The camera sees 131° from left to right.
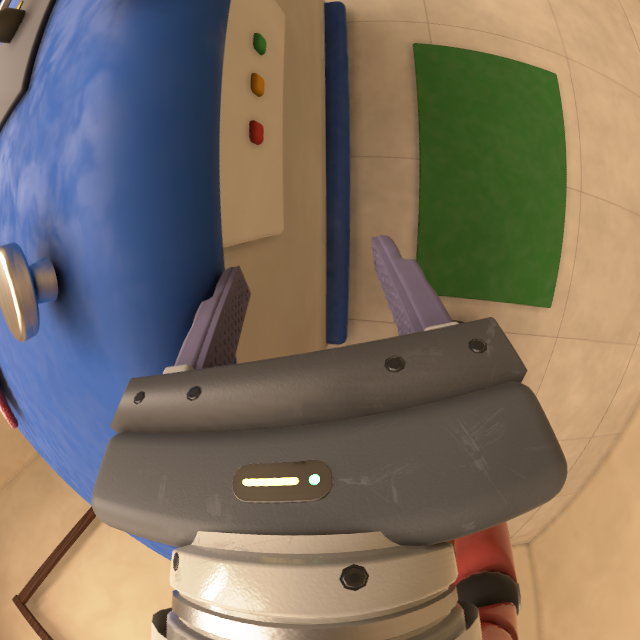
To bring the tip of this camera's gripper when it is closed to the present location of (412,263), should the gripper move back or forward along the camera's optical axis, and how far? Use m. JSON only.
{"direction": "back", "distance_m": 0.038}

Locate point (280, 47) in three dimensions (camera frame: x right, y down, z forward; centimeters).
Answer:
(-7.1, -48.9, 32.6)

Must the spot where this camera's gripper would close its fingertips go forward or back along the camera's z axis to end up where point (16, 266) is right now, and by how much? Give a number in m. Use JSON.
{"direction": "back", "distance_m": 0.074}

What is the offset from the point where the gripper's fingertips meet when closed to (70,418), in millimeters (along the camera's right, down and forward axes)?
(-239, 127, 35)

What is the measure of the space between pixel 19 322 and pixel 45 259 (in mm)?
44

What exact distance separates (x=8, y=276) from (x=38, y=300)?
0.032 m

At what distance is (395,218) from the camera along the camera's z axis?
88.3cm

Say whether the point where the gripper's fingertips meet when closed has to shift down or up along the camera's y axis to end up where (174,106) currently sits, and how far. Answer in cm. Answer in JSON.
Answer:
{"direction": "up", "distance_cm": 6.7}

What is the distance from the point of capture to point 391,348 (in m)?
0.064

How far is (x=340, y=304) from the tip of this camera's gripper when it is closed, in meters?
0.829

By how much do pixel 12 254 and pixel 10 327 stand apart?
0.048 metres

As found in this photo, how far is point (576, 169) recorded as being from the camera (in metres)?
0.612

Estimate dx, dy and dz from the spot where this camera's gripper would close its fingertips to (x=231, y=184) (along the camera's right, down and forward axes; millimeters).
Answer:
(-99, -133, 146)

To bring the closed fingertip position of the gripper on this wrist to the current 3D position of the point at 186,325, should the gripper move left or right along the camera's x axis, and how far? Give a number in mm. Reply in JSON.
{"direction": "left", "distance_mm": 59}

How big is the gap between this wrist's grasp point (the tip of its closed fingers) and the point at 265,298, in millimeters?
342

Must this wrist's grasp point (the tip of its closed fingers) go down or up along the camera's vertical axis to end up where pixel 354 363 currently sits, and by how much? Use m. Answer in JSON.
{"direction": "down", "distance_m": 0.039}

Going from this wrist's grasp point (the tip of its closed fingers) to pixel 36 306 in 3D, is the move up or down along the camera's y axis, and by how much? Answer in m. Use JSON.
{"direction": "down", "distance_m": 0.023}

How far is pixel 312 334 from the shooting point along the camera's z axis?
32.76 inches

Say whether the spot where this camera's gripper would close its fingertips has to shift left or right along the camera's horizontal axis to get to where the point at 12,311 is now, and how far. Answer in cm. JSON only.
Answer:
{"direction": "left", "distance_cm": 15.2}

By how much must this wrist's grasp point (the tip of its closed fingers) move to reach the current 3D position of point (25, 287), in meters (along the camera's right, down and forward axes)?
(-0.137, 0.014, -0.069)
